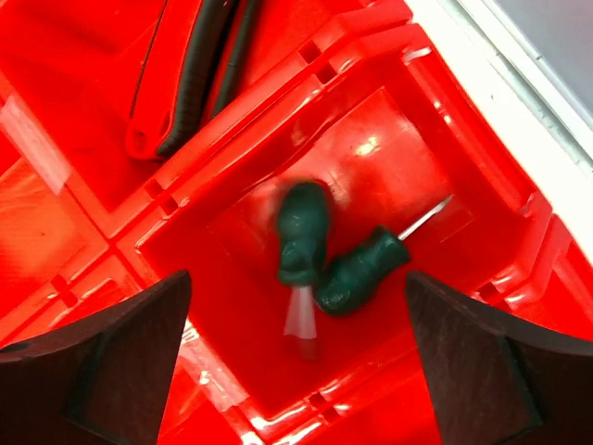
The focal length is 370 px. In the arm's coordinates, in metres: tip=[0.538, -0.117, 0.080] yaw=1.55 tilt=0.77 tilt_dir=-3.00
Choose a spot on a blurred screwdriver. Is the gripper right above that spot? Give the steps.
Blurred screwdriver: at (304, 236)
Where the gripper would land: (313, 256)
Offset right in the image ≈ -0.005 m
Offset up in the image ≈ 0.012 m
Image right, in the arm's axes = (cos(yaw), sin(yaw)) = (cos(1.55), sin(1.55)) = (0.021, 1.000)
Image up, in the arm's axes = (-sin(yaw), cos(yaw)) = (-1.000, 0.021)
Move = offset right × image right + offset up × image up = -0.005 × (0.021, 1.000) + 0.012 × (-1.000, 0.021) = (-0.012, -0.005) m
New position = tip + move = (0.538, -0.117) + (-0.012, -0.005) = (0.526, -0.122) m
Distance to move = √((-0.012)² + (-0.005)²) = 0.013 m
Lined up (within 0.02 m)? 0.013 < 0.02, so yes
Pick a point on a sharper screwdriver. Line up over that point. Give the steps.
Sharper screwdriver: at (359, 272)
Where the gripper would land: (313, 256)
Offset right in the image ≈ 0.025 m
Offset up in the image ≈ -0.006 m
Image right, in the arm's axes = (cos(yaw), sin(yaw)) = (cos(1.55), sin(1.55)) = (0.021, 1.000)
Image up, in the arm's axes = (-sin(yaw), cos(yaw)) = (-1.000, 0.021)
Move = offset right × image right + offset up × image up = 0.025 × (0.021, 1.000) + (-0.006) × (-1.000, 0.021) = (0.007, 0.025) m
New position = tip + move = (0.538, -0.117) + (0.007, 0.025) = (0.545, -0.092) m
Distance to move = √(0.007² + 0.025²) = 0.026 m
Lined up to begin with (within 0.02 m)? 0.026 ≥ 0.02, so no
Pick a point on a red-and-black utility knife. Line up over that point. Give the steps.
Red-and-black utility knife: at (190, 83)
Where the gripper would land: (313, 256)
Offset right in the image ≈ -0.061 m
Offset up in the image ≈ 0.093 m
Image right, in the arm's axes = (cos(yaw), sin(yaw)) = (cos(1.55), sin(1.55)) = (0.021, 1.000)
Image up, in the arm's axes = (-sin(yaw), cos(yaw)) = (-1.000, 0.021)
Move = offset right × image right + offset up × image up = -0.061 × (0.021, 1.000) + 0.093 × (-1.000, 0.021) = (-0.094, -0.059) m
New position = tip + move = (0.538, -0.117) + (-0.094, -0.059) = (0.444, -0.176) m
Distance to move = √((-0.094)² + (-0.059)²) = 0.111 m
Lined up to begin with (within 0.02 m)? 0.111 ≥ 0.02, so no
